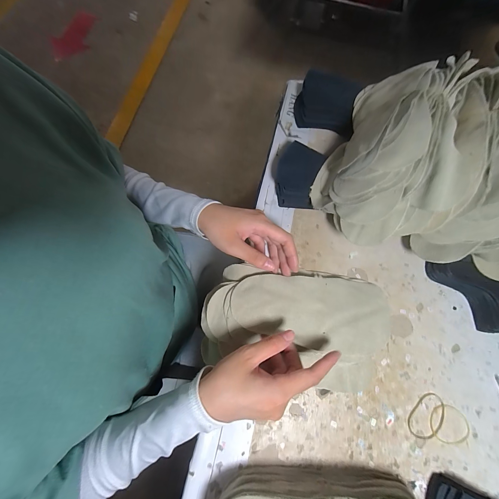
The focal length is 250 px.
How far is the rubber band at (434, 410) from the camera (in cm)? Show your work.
Opposite edges: (426, 392), (426, 440)
Actual span ≈ 5.7 cm
Span in pixels = 440 − 392 = 48 px
Depth = focal length × actual span ÷ span in pixels = 250 × 5.7 ÷ 48 = 29.7 cm
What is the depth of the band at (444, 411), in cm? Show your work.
Opposite edges: (449, 404), (449, 444)
Actual span ≈ 4.8 cm
Span in pixels = 444 − 404 = 40 px
Depth = focal length × actual span ÷ span in pixels = 250 × 4.8 ÷ 40 = 30.0 cm
